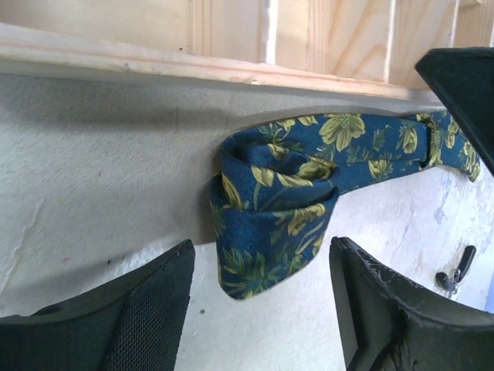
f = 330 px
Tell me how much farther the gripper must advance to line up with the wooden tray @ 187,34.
Around 2.6 inches forward.
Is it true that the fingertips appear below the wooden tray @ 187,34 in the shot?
Yes.
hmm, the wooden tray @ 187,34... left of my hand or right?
Left for the wooden tray @ 187,34.
